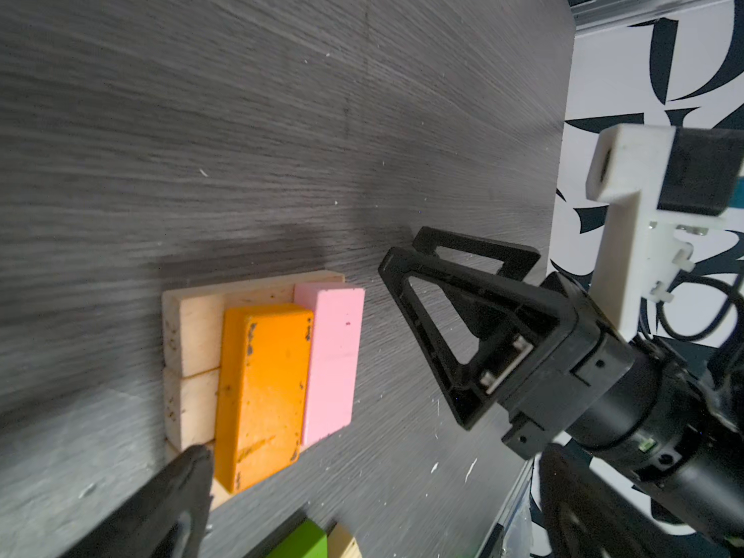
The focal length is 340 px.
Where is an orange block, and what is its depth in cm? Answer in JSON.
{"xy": [262, 392], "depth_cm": 11.6}
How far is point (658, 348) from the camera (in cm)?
16.8
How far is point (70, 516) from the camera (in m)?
0.103
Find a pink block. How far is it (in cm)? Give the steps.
Location: (330, 359)
Endpoints: (329, 283), (336, 431)
Apparent size = √((336 - 329)² + (431 - 283)²) = 148 px
True size ≈ 6.3 cm
Depth = focal length × true size / apparent size = 340 × 6.3 / 148 = 14.5 cm
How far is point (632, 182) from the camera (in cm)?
14.3
